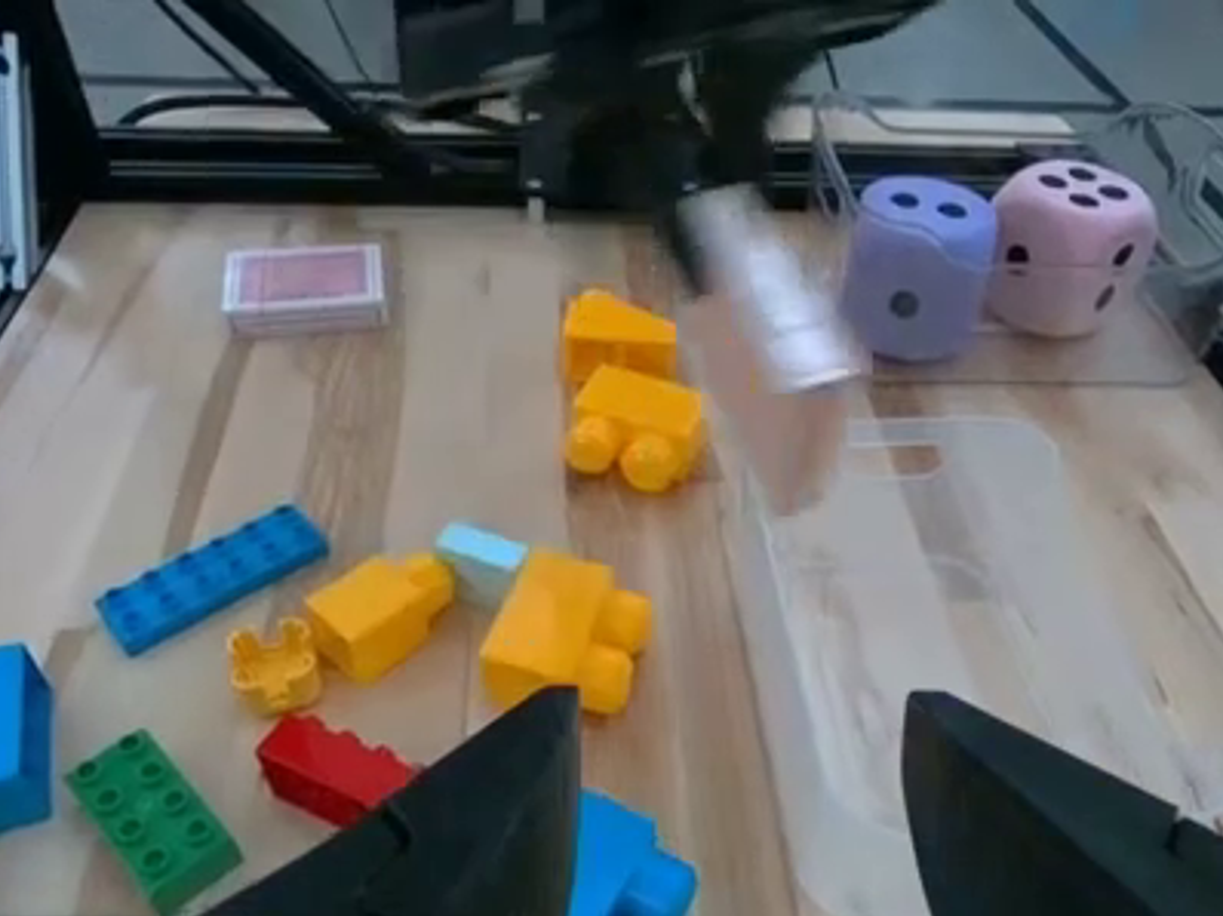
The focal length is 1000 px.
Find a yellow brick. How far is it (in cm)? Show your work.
Position in the image: (376, 610)
Endpoints: (320, 651), (447, 571)
Size in pixels = sqrt((447 - 320)**2 + (651 - 571)**2) = 150 px
Real size ~ 6.2 cm
Distance from the camera = focal length * real size / size in pixels = 1000 * 6.2 / 150 = 41.3 cm
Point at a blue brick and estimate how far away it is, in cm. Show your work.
Position in the image: (232, 567)
Endpoints: (111, 629), (314, 527)
Size in pixels = sqrt((314 - 111)**2 + (629 - 527)**2) = 227 px
Real size ~ 9.5 cm
Distance from the camera = focal length * real size / size in pixels = 1000 * 9.5 / 227 = 41.9 cm
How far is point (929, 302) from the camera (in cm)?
57.0
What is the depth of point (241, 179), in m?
0.685
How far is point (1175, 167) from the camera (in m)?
0.632
